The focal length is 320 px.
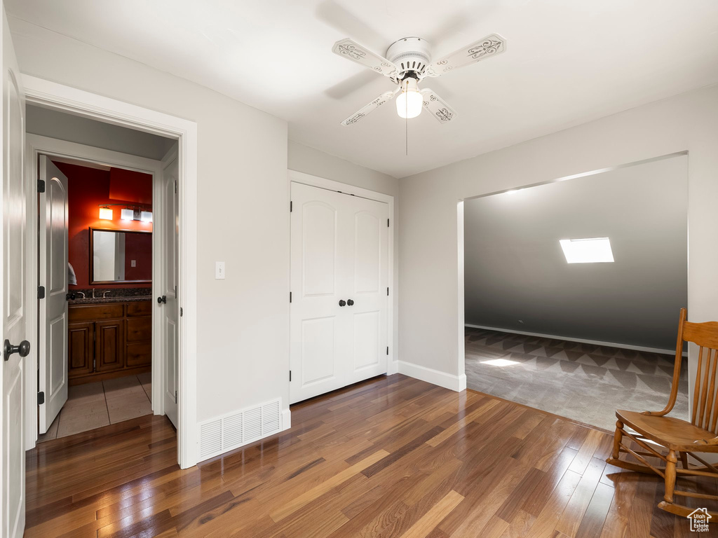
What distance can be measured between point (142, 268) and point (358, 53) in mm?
4022

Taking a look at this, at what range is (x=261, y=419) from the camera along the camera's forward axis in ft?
7.90

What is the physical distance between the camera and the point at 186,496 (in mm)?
1790

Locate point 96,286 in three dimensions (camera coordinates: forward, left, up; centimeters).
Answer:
(383, 313, -21)

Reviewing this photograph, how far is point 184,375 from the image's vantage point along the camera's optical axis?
81.1 inches

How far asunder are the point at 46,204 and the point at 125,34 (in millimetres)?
1573

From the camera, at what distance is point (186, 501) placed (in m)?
1.75

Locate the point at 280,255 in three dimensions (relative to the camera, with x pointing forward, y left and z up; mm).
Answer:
(2514, 611, 107)

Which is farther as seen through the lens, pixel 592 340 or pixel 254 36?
pixel 592 340

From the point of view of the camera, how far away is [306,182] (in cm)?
307

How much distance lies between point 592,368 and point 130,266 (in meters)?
6.25

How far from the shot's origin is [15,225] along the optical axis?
4.38 ft

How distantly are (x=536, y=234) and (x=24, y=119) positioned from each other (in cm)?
522

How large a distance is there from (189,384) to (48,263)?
155 centimetres

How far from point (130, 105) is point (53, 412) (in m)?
2.49

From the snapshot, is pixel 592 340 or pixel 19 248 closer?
pixel 19 248

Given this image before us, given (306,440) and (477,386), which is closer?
(306,440)

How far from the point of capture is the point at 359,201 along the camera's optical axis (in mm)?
3549

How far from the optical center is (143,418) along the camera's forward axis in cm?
271

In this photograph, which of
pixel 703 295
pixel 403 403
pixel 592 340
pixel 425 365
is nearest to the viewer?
pixel 703 295

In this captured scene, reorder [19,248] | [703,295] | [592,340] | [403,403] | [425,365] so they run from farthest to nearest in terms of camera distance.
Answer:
[592,340]
[425,365]
[403,403]
[703,295]
[19,248]

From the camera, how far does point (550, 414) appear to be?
2.86 metres

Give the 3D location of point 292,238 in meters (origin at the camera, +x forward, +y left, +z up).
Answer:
(2.97, 0.62, 0.28)
